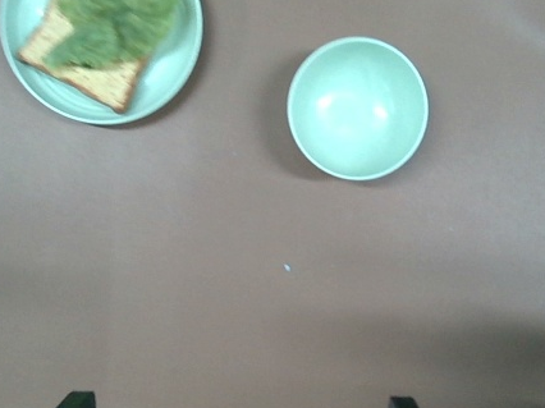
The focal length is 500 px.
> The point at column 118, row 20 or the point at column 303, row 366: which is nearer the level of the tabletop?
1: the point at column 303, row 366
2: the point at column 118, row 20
1
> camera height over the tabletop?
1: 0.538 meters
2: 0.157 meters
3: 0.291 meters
1
